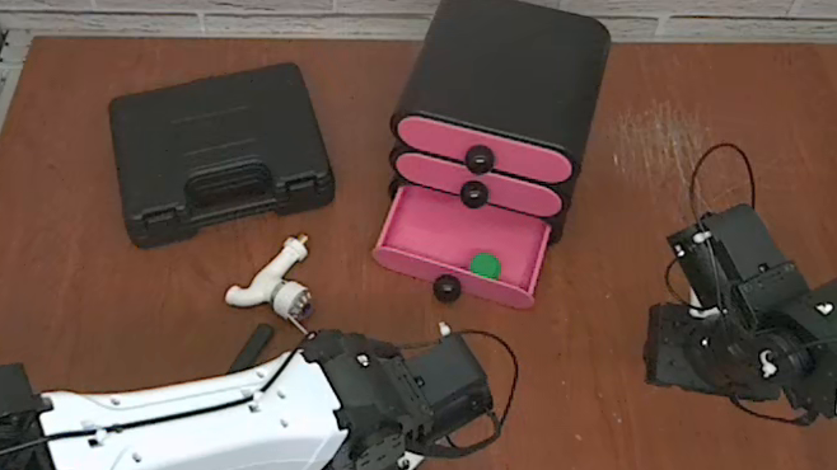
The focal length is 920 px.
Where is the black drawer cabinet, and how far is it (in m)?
(525, 71), 0.993 m
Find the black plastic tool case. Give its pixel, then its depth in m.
(232, 146), 1.049 m
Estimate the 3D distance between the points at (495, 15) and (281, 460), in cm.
60.2
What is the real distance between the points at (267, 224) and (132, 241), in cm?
15.0
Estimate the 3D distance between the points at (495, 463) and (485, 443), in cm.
20.6
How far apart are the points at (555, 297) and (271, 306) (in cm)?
30.5
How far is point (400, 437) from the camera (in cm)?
59.2
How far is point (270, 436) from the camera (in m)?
0.525
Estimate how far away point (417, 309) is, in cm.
98.3
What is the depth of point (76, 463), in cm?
45.2
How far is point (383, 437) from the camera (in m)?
0.576
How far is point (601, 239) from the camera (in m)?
1.042
